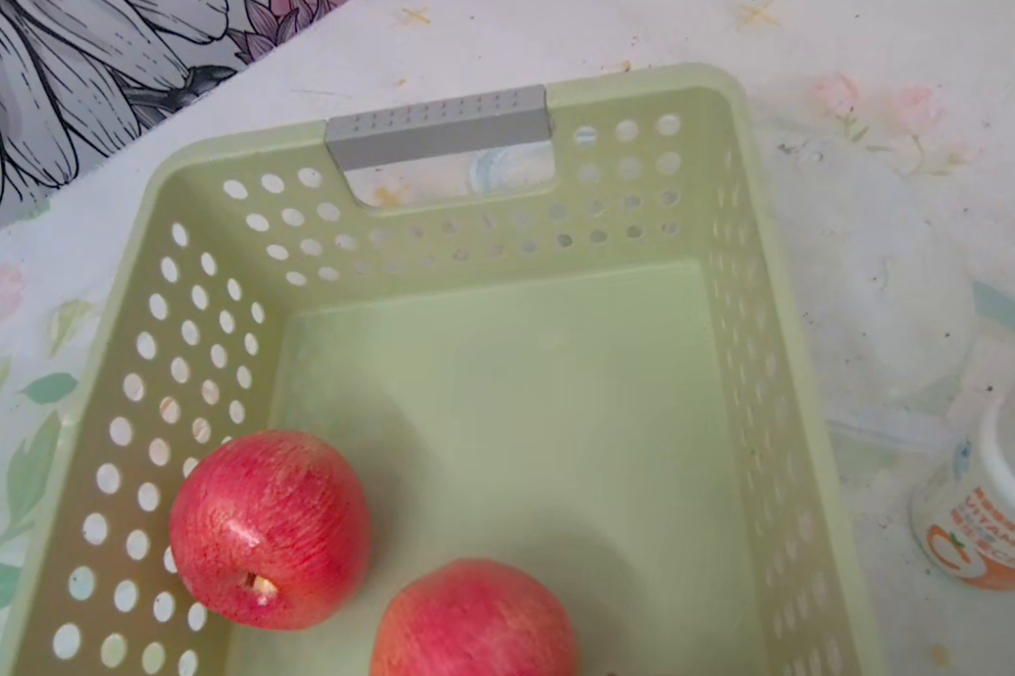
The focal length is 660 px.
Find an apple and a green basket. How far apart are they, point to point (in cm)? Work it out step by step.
Apple: at (478, 648), depth ≈ 17.7 cm
Green basket: at (542, 354), depth ≈ 27.7 cm
Difference in the image plane ≈ 8.1 cm
Depth difference = 27.7 - 17.7 = 10.0 cm
Distance = sqrt(difference in the image plane^2 + depth difference^2) = sqrt(8.1^2 + 10.0^2) = 12.9 cm
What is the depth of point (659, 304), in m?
0.280
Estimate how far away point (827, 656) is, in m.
0.154
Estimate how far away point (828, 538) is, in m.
0.150
